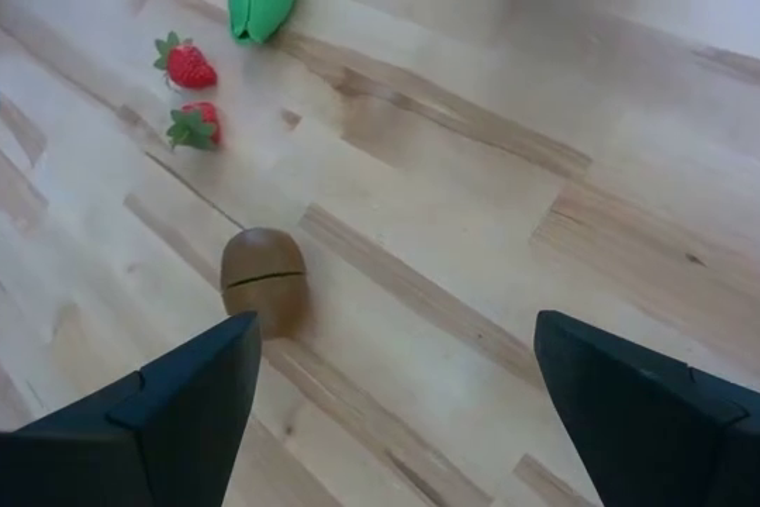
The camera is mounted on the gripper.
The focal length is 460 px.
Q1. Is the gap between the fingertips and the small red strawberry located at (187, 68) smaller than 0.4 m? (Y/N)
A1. Y

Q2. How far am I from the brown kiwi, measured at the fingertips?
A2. 0.159 m in a straight line.

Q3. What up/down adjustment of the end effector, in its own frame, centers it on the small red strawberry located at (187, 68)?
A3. You'd move 0.064 m up.

